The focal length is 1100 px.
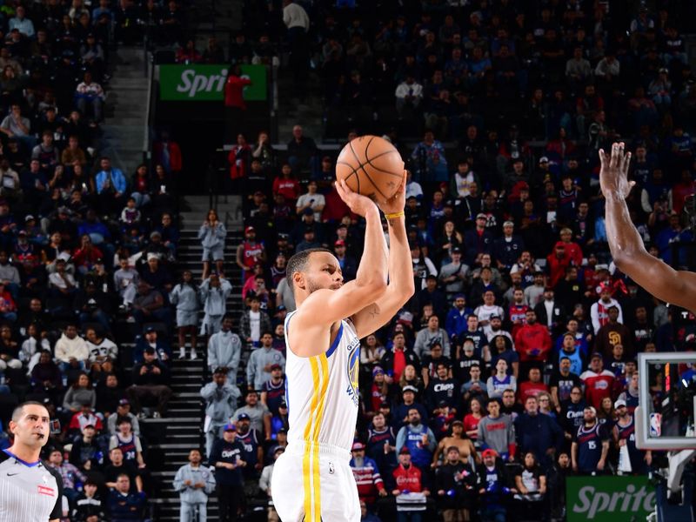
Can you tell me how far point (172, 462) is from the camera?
17.9 m

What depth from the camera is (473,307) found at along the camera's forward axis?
18.9 meters

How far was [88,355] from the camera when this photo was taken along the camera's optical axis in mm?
18375

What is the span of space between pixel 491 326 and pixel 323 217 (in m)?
4.52

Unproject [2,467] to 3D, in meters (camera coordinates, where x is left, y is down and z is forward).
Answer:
(2.66, 1.59, 8.41)

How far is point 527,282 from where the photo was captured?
1934 centimetres

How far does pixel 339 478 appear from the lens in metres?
5.89

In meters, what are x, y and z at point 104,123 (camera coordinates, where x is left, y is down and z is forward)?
(5.69, -3.21, 25.62)

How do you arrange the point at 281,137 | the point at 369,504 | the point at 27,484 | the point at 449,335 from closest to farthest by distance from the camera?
the point at 27,484 → the point at 369,504 → the point at 449,335 → the point at 281,137

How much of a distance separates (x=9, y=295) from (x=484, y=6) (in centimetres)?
1389

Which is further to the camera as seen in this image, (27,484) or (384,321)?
(27,484)

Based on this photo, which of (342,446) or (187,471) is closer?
(342,446)

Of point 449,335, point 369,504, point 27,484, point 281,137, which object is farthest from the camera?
point 281,137

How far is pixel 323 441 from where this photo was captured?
6.00 m

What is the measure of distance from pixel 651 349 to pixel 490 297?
276 centimetres

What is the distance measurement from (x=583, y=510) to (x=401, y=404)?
3.13 meters

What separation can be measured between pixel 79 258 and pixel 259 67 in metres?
7.41

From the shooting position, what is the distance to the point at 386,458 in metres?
16.2

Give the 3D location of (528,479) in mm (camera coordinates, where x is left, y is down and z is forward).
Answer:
(-2612, 3166, 15844)

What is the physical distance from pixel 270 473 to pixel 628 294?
24.6 ft

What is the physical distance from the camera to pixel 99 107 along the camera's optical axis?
80.5 ft

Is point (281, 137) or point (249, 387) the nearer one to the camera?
point (249, 387)

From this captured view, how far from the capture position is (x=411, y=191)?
70.0 feet
